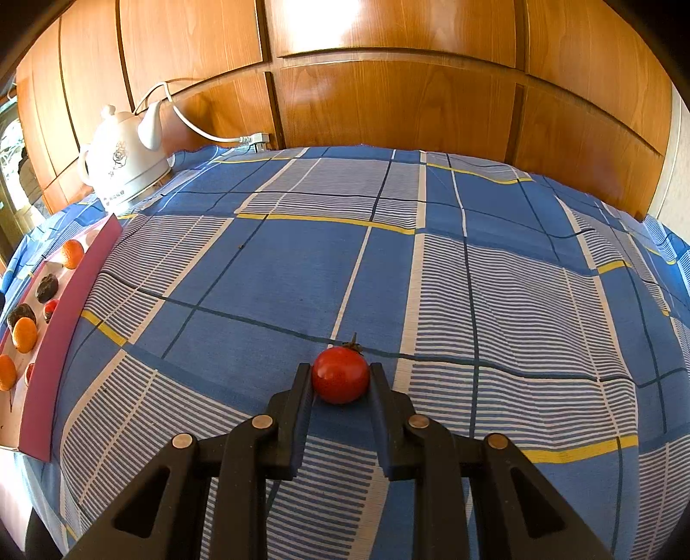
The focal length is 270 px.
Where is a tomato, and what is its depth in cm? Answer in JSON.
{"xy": [341, 375], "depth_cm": 10.7}
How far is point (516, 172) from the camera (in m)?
0.267
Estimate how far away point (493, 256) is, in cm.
17.4
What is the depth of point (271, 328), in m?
0.146
